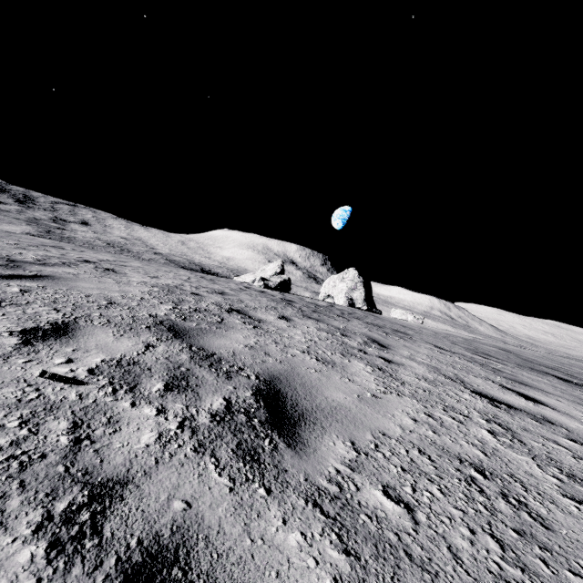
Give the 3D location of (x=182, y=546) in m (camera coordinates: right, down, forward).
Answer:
(-0.36, 0.84, 0.97)

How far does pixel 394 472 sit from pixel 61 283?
4662 mm

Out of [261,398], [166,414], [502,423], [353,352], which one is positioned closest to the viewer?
[166,414]

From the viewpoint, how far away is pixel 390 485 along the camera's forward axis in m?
1.56

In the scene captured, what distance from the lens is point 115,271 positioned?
7.08 meters

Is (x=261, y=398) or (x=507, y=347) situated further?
(x=507, y=347)

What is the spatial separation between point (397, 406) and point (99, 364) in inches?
97.8

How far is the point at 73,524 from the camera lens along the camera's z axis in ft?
3.10

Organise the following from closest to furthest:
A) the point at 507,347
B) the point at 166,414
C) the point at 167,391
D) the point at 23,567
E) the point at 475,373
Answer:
the point at 23,567 → the point at 166,414 → the point at 167,391 → the point at 475,373 → the point at 507,347

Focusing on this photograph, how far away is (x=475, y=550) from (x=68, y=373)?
2349mm

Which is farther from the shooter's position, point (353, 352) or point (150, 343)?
point (353, 352)

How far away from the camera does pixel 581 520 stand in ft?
5.43

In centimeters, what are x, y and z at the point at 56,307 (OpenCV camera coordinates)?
(-243, 17, 303)

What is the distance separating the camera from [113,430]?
4.68 feet

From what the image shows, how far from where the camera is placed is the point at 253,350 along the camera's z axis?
132 inches

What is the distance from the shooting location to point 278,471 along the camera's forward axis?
145cm

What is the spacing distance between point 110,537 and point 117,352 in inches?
64.8

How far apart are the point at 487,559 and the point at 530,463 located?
4.55 ft

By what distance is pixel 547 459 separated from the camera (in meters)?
2.34

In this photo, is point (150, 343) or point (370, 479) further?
point (150, 343)

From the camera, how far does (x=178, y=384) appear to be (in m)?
2.06

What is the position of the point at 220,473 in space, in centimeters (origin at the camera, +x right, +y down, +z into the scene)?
(-32, 83, 133)

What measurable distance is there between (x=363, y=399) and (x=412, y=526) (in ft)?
4.51
